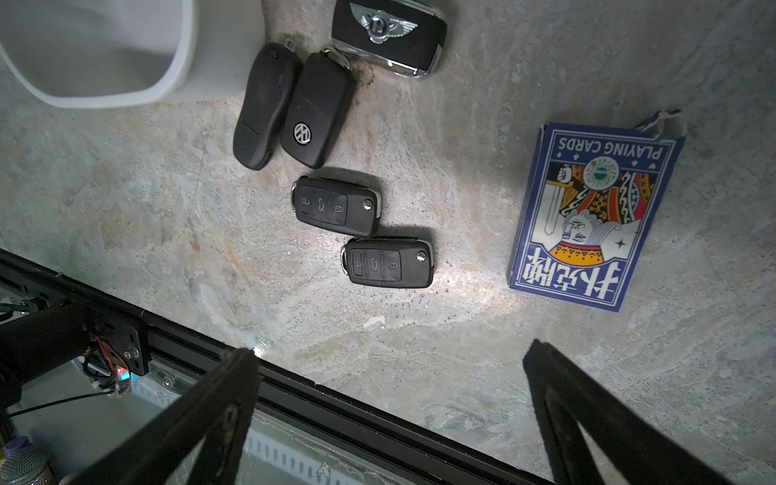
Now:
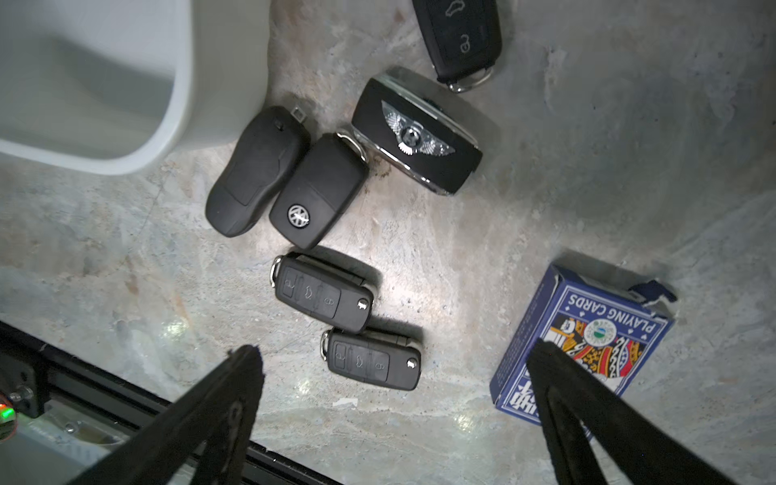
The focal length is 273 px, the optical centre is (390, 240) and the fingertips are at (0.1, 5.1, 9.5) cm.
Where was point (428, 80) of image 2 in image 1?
out of view
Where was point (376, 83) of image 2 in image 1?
out of view
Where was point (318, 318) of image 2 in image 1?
[333, 229]
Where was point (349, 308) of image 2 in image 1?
[357, 211]
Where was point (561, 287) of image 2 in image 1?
[548, 134]
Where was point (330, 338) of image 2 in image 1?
[346, 249]
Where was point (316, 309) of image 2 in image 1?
[329, 220]
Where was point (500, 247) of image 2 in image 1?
[487, 123]
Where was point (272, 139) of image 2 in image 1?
[271, 68]
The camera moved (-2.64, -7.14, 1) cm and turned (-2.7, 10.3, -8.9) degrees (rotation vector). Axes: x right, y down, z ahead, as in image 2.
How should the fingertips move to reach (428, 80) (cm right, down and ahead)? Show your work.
Match in image 1: out of view, so can't triangulate
Estimated depth ≈ 14.7 cm
Right of the camera ≈ 2.0 cm
Down from the camera ≈ -8.0 cm
From the fingertips = (right, down, depth) - fingertips = (2.0, -8.0, 14.7) - (0.1, 5.1, 9.5) = (1.9, -13.1, 5.2) cm
Would the fingertips close on that exact spot? no
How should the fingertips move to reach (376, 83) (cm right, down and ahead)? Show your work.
Match in image 1: out of view, so can't triangulate
Estimated depth ≈ 13.7 cm
Right of the camera ≈ -0.7 cm
Down from the camera ≈ -7.3 cm
From the fingertips = (right, down, depth) - fingertips = (-0.7, -7.3, 13.7) - (0.1, 5.1, 9.5) = (-0.8, -12.4, 4.2) cm
Would the fingertips close on that exact spot? no
